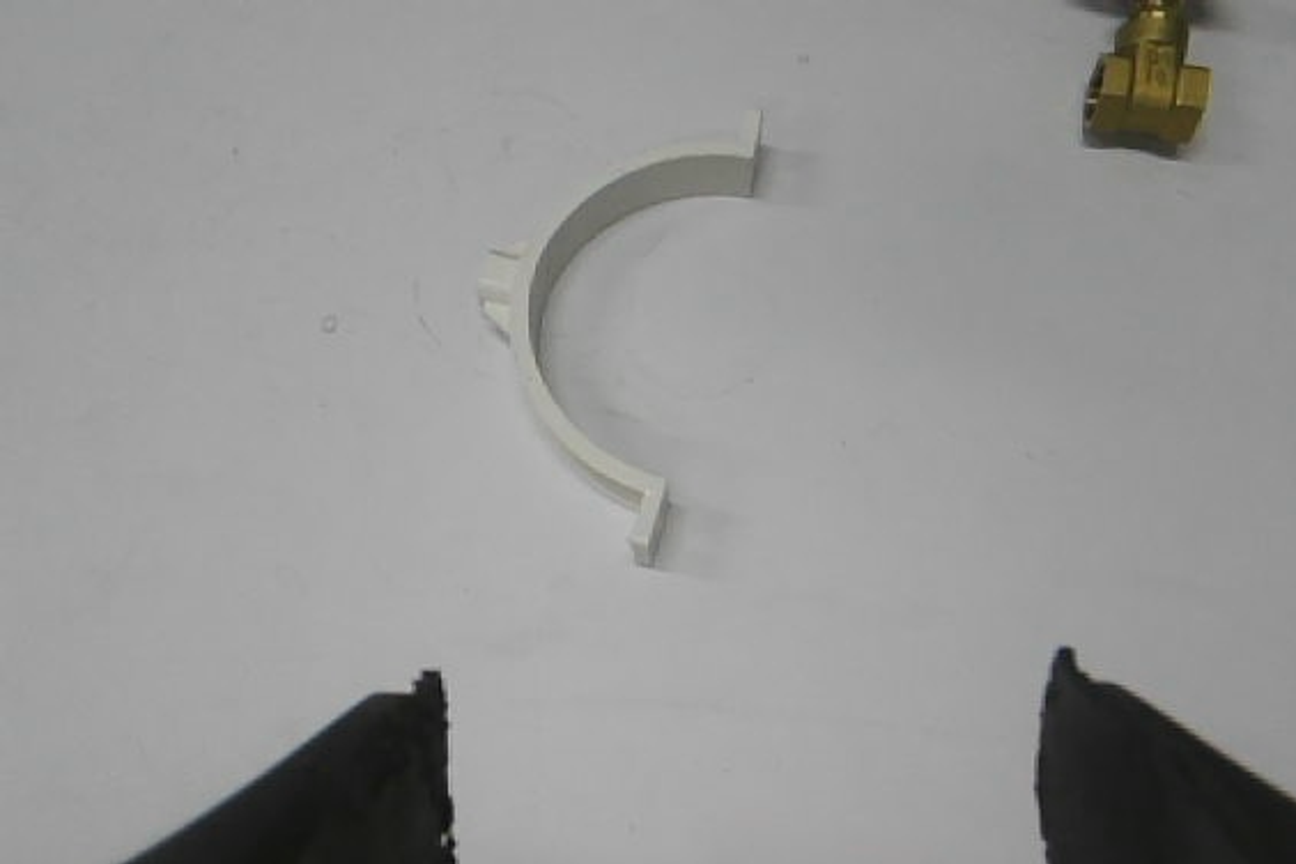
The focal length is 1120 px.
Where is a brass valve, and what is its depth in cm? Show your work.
Location: (1145, 93)
Endpoints: (1100, 62), (1209, 76)
Size in pixels = √((1209 − 1100)² + (76 − 62)²) = 110 px
Physical size ≈ 3.5 cm
Distance = focal length × physical size ÷ size in pixels = 1120 × 3.5 ÷ 110 = 35.6 cm
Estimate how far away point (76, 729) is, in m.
0.311
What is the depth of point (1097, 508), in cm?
33.8
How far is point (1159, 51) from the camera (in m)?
0.371
